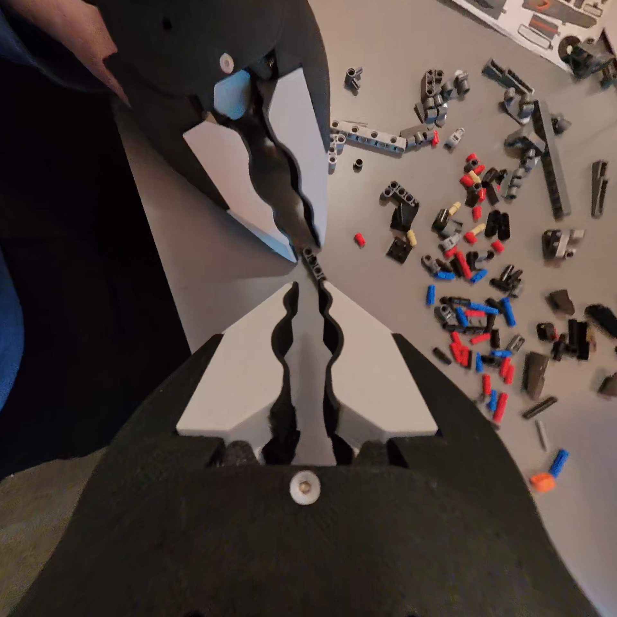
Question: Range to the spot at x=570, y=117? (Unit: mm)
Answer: It's 229 millimeters away.

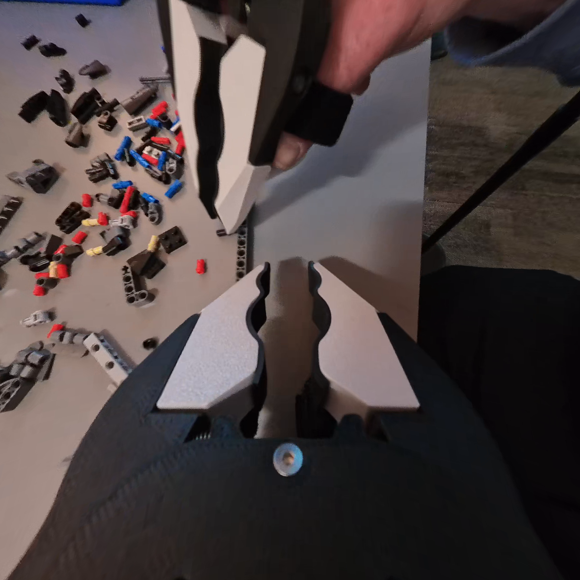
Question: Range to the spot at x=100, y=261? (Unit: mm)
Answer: It's 183 millimeters away.

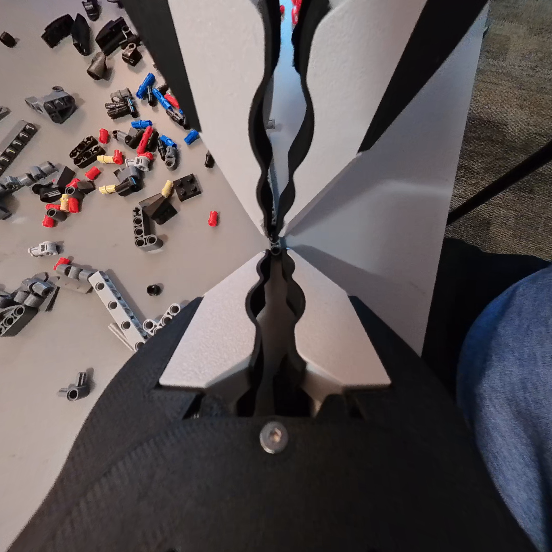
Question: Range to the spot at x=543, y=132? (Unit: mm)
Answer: It's 996 millimeters away.

